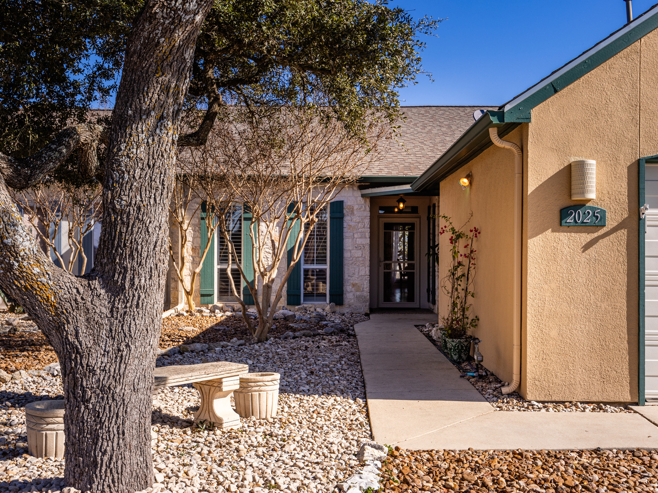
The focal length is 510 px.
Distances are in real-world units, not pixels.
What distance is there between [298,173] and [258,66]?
2.37 metres

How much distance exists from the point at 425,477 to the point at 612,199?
3124 millimetres

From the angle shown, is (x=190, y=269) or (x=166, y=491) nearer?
(x=166, y=491)

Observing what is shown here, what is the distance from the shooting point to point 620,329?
4734mm

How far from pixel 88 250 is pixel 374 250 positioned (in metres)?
6.91

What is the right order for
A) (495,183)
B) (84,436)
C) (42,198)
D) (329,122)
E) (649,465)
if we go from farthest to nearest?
(42,198)
(329,122)
(495,183)
(649,465)
(84,436)

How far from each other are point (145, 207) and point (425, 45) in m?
4.17

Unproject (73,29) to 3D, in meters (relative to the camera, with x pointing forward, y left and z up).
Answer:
(5.36, 2.67, 2.26)

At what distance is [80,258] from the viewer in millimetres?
12212

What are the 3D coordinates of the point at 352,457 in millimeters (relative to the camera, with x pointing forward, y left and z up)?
(3632, -167, -1489)

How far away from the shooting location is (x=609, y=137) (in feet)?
15.5

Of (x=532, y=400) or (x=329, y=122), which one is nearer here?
(x=532, y=400)

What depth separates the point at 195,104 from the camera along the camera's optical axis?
691 cm

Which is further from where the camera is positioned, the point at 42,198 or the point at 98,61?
the point at 42,198

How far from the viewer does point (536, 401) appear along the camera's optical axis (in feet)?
15.6

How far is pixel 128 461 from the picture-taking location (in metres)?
2.85

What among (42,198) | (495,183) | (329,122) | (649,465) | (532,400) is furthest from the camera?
(42,198)

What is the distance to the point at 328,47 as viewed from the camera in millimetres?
5678

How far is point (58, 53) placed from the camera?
5581mm

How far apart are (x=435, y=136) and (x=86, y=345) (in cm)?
1150

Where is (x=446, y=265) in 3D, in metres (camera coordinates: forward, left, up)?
(8.55, -1.96, -0.31)

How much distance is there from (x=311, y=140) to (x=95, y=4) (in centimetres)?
336

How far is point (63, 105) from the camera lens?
6.00 meters
